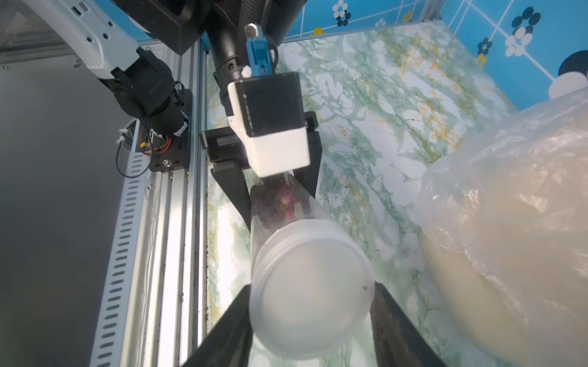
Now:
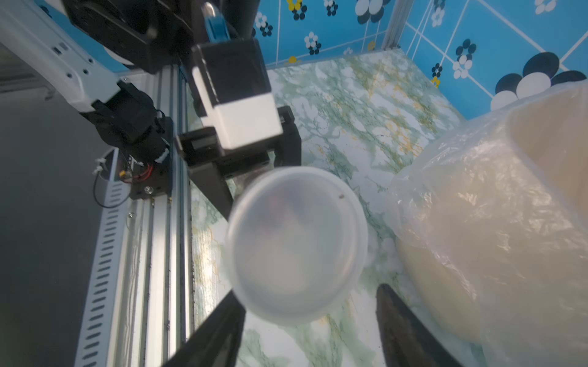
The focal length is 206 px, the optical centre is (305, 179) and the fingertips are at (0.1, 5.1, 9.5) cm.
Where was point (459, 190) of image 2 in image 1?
[520, 191]
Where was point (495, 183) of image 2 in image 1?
[579, 185]
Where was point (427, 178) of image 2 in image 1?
[475, 172]
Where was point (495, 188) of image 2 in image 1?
[579, 192]
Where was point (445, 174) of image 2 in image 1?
[502, 170]
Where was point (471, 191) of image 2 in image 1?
[539, 194]
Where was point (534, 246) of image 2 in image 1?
out of view
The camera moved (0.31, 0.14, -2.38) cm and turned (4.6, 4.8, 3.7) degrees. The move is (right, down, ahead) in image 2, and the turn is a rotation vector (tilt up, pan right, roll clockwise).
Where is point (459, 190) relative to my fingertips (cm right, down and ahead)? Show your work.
Same point in image 1: (520, 191)
Lens distortion: small
With the camera's turn undone = (520, 191) rotated by (-4.6, -4.8, -3.7) degrees = (489, 194)
Parallax in x = 489 - 459 = 30 px
Pixels from centre = 489 - 305 = 184 px
Depth = (focal length * move right - pixels from centre * move ahead) / parallax = (206 * 0.31 - 184 * (-2.38)) / 30 = (63.86 - (-437.92)) / 30 = 501.78 / 30 = 16.7 cm
Right of the camera = (x - centre x) * depth / focal length = (459 - 305) * 16.7 / 206 = 12.5 cm
Down from the camera = (y - centre y) * depth / focal length = (190 - 179) * 16.7 / 206 = 0.9 cm
From the fingertips = (right, down, depth) - fingertips = (12.5, 0.9, 16.7) - (0.1, 5.1, 9.5) = (12.4, -4.2, 7.2) cm
Would the fingertips close on that exact spot? no
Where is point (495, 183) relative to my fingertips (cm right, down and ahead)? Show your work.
Same point in image 1: (579, 185)
Lens distortion: small
With the camera's turn undone = (579, 185) rotated by (-4.6, -4.8, -3.7) degrees = (537, 185)
Parallax in x = 537 - 495 = 42 px
Pixels from centre = 537 - 305 = 232 px
Depth = (focal length * move right - pixels from centre * move ahead) / parallax = (206 * 0.31 - 232 * (-2.38)) / 42 = (63.86 - (-552.16)) / 42 = 616.02 / 42 = 14.7 cm
Right of the camera = (x - centre x) * depth / focal length = (495 - 305) * 14.7 / 206 = 13.6 cm
Down from the camera = (y - centre y) * depth / focal length = (183 - 179) * 14.7 / 206 = 0.3 cm
From the fingertips = (right, down, depth) - fingertips = (13.6, 0.3, 14.7) - (0.1, 5.1, 9.5) = (13.5, -4.8, 5.2) cm
Would the fingertips close on that exact spot? no
